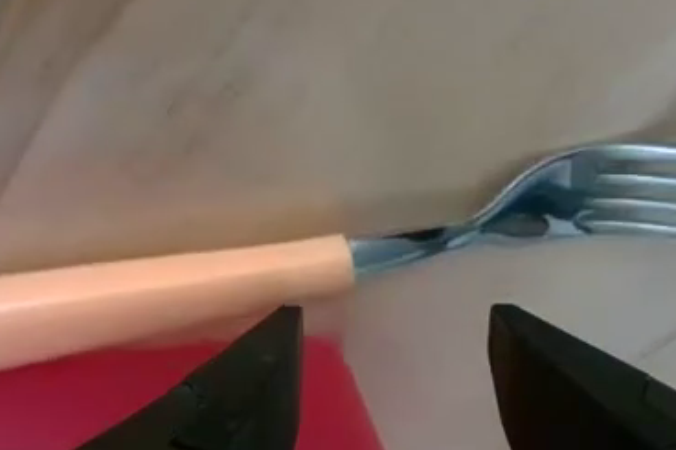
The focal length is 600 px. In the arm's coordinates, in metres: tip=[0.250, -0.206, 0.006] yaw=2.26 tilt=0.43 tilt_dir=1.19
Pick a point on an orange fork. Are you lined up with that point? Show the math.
Orange fork: at (305, 270)
Where the gripper would land: (376, 264)
Offset right in the image ≈ -0.015 m
Offset up in the image ≈ 0.004 m
Image right, in the arm's axes = (cos(yaw), sin(yaw)) = (cos(2.26), sin(2.26)) = (-0.636, 0.772)
Image up, in the arm's axes = (-sin(yaw), cos(yaw)) = (-0.772, -0.636)
Move = offset right × image right + offset up × image up = -0.015 × (-0.636, 0.772) + 0.004 × (-0.772, -0.636) = (0.006, -0.014) m
New position = tip + move = (0.250, -0.206) + (0.006, -0.014) = (0.256, -0.220) m
Length of the move = √(0.006² + (-0.014)²) = 0.015 m
Lined up (within 0.02 m)? 0.015 < 0.02, so yes
